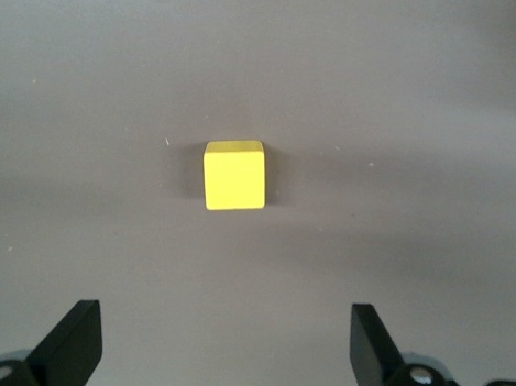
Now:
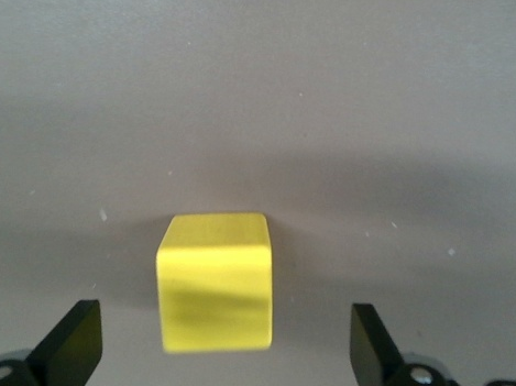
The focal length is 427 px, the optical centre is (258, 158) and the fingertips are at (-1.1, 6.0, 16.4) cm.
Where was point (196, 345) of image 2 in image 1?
[224, 204]
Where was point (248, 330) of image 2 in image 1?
[251, 195]
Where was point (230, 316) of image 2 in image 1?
[242, 188]
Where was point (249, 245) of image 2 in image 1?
[252, 151]
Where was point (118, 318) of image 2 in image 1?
[175, 205]
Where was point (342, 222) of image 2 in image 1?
[306, 146]
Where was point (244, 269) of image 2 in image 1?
[249, 164]
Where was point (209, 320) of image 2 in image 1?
[231, 189]
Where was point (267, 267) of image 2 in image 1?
[262, 163]
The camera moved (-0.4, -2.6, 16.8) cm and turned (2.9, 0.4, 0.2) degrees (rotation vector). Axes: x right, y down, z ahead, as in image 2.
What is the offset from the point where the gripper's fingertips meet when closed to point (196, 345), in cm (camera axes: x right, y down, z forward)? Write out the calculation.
In image 1: (224, 204)
Lens distortion: small
Corrected for the turn = (224, 204) rotated by (-2.9, -0.4, -0.2) degrees = (221, 226)
Parallax in y = 226 - 345 = -119 px
Pixels from centre = 226 - 158 = 68 px
Depth = (focal length * move down - pixels from centre * move ahead) / parallax = (427 * (-2.6) - 68 * 16.8) / (-119) = (-1110.2 - 1142.4) / (-119) = -2252.6 / (-119) = 18.9 cm
Right of the camera = (x - centre x) * depth / focal length = (196 - 258) * 18.9 / 427 = -2.7 cm
Down from the camera = (y - centre y) * depth / focal length = (345 - 158) * 18.9 / 427 = 8.3 cm
From the fingertips = (right, down, depth) - fingertips = (-2.7, 8.3, 18.9) - (-1.1, 6.0, 16.4) = (-1.6, 2.3, 2.5) cm
Between the fingers? no
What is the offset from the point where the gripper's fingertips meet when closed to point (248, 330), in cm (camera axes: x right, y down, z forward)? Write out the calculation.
In image 1: (251, 195)
Lens distortion: small
Corrected for the turn = (251, 195) rotated by (-2.9, -0.4, -0.2) degrees = (248, 217)
Parallax in y = 217 - 330 = -113 px
Pixels from centre = 217 - 158 = 59 px
Depth = (focal length * move down - pixels from centre * move ahead) / parallax = (427 * (-2.6) - 59 * 16.8) / (-113) = (-1110.2 - 991.2) / (-113) = -2101.4 / (-113) = 18.6 cm
Right of the camera = (x - centre x) * depth / focal length = (248 - 258) * 18.6 / 427 = -0.4 cm
Down from the camera = (y - centre y) * depth / focal length = (330 - 158) * 18.6 / 427 = 7.5 cm
From the fingertips = (right, down, depth) - fingertips = (-0.4, 7.5, 18.6) - (-1.1, 6.0, 16.4) = (0.7, 1.5, 2.2) cm
Between the fingers? no
